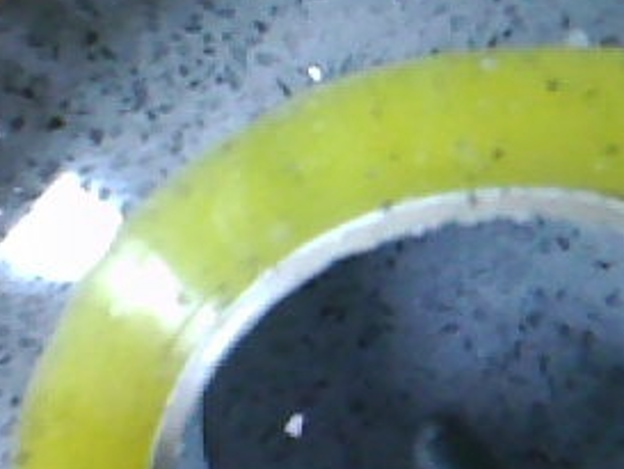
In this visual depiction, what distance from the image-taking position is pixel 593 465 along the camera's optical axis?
0.175 meters

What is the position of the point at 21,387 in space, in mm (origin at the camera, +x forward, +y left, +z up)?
(175, 46, -24)

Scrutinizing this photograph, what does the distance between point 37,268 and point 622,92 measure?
0.093 meters

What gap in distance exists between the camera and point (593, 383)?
174mm

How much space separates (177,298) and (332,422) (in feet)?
0.200

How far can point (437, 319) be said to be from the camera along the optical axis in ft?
0.567

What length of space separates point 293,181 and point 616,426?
78 mm

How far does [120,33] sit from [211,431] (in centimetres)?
6.3

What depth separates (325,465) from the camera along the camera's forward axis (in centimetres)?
17.6

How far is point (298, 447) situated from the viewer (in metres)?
0.175

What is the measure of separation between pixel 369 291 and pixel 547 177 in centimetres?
5.5

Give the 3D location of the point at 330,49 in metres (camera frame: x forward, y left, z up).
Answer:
(0.168, -0.003, 0.028)

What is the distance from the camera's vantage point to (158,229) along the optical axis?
0.122 meters

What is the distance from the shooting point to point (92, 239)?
17.2cm

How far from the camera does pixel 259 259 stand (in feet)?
0.398

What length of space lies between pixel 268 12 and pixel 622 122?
0.064 meters

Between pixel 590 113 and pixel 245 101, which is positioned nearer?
pixel 590 113

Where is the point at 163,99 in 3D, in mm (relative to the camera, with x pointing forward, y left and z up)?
(169, 23, 21)

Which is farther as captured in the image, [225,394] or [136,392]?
[225,394]

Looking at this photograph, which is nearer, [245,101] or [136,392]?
[136,392]

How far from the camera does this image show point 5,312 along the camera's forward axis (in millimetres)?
173
